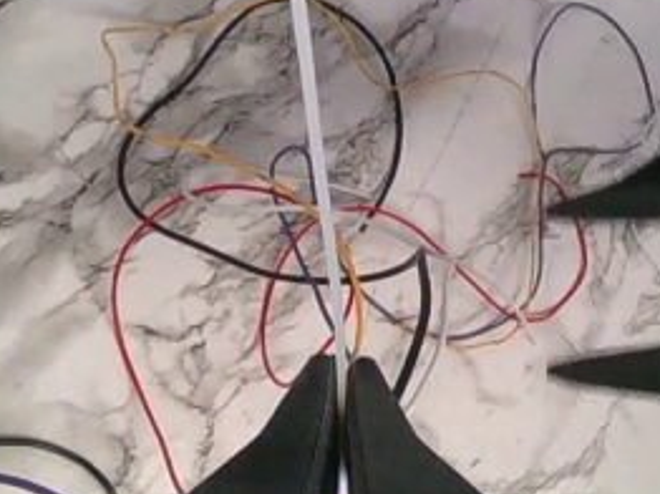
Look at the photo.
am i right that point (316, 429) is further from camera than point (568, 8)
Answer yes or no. No
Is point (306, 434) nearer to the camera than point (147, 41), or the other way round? Point (306, 434)
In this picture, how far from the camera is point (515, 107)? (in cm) Approximately 50.9 centimeters
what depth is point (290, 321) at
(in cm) Approximately 41.2 centimeters
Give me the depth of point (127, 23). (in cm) Approximately 38.9 centimeters
